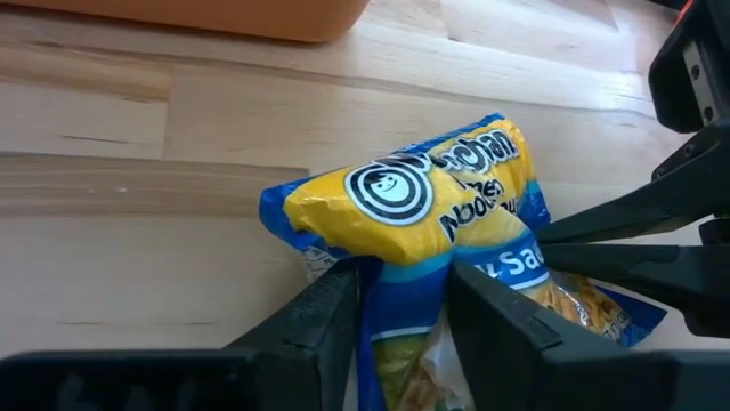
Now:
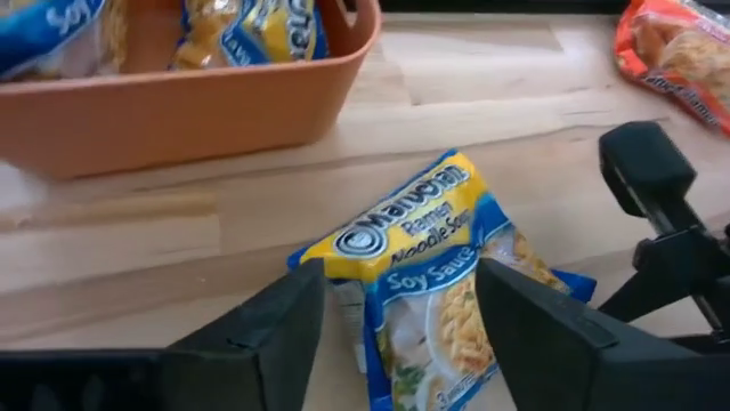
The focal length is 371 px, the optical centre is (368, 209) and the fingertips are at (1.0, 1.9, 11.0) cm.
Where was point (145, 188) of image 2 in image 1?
[59, 45]
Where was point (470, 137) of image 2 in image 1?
[511, 92]
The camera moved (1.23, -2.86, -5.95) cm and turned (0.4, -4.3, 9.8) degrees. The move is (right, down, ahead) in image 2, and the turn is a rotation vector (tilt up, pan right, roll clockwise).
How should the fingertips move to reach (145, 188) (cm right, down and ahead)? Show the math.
In image 1: (59, 45)
Lens distortion: small
With the camera's turn undone = (59, 45) rotated by (-0.4, 4.3, -9.8) degrees = (83, 107)
Shift in y = 107 - 188 = -81 px
Pixels from centre = 107 - 209 = -102 px
Depth = (focal length * move down - pixels from centre * move ahead) / shift = (371 * (-2.86) - (-102) * (-5.95)) / (-81) = (-1061.06 - 606.9) / (-81) = -1667.96 / (-81) = 20.6 cm
Right of the camera = (x - centre x) * depth / focal length = (145 - 368) * 20.6 / 371 = -12.4 cm
Down from the camera = (y - centre y) * depth / focal length = (188 - 209) * 20.6 / 371 = -1.2 cm
From the fingertips = (right, down, depth) - fingertips = (-12.4, -1.2, 20.6) - (1.0, 1.9, 11.0) = (-13.4, -3.1, 9.6) cm
Between the fingers? no
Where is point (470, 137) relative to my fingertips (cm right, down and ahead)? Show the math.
In image 1: (511, 92)
Lens distortion: small
With the camera's turn undone = (511, 92) rotated by (-0.4, 4.3, -9.8) degrees = (521, 66)
Shift in y = 66 - 137 = -71 px
Pixels from centre = 66 - 209 = -143 px
Depth = (focal length * move down - pixels from centre * move ahead) / shift = (371 * (-2.86) - (-143) * (-5.95)) / (-71) = (-1061.06 - 850.85) / (-71) = -1911.91 / (-71) = 26.9 cm
Right of the camera = (x - centre x) * depth / focal length = (470 - 368) * 26.9 / 371 = 7.4 cm
Down from the camera = (y - centre y) * depth / focal length = (137 - 209) * 26.9 / 371 = -5.2 cm
From the fingertips = (right, down, depth) - fingertips = (7.4, -5.2, 26.9) - (1.0, 1.9, 11.0) = (6.4, -7.1, 15.9) cm
Between the fingers? no
